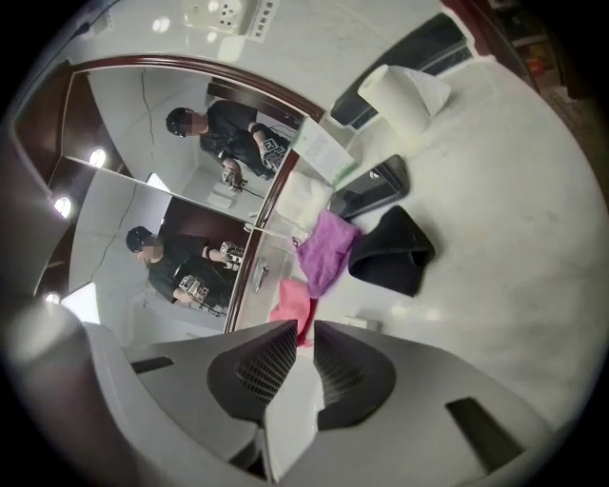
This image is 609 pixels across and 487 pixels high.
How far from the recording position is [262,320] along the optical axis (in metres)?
0.444

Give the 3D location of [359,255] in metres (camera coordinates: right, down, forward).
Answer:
(0.057, 0.010, 0.150)

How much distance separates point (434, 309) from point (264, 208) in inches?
17.14

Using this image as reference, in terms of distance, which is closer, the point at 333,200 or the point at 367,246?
the point at 367,246

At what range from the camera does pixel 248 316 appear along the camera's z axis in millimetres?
426

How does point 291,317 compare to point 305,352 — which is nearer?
point 305,352

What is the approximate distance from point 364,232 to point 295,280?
0.665ft

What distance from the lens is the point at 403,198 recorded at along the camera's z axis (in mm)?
165

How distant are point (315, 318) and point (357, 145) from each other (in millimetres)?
408

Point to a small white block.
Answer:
[363,325]

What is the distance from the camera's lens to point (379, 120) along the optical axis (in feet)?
0.838

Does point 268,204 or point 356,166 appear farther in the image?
point 268,204

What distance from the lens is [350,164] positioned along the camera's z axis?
0.909 ft

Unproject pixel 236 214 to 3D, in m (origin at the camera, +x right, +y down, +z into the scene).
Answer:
(-1.102, -0.505, 2.102)

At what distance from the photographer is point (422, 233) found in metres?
0.113

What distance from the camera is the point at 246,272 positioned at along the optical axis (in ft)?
1.396

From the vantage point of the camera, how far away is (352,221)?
0.240 m

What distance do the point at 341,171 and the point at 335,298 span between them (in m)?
0.270
